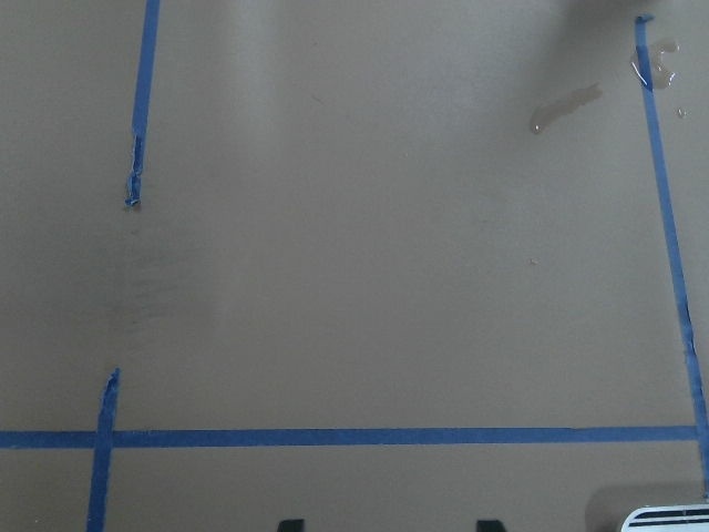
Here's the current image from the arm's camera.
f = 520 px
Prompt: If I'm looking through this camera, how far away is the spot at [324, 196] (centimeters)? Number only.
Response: 36.5

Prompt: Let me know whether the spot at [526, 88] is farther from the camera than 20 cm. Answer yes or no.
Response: yes

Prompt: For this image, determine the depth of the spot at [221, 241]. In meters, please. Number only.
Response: 0.347

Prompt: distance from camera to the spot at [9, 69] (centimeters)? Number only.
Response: 35.3

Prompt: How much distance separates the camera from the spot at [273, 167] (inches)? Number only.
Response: 14.4

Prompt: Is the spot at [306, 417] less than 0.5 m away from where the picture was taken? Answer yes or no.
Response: yes

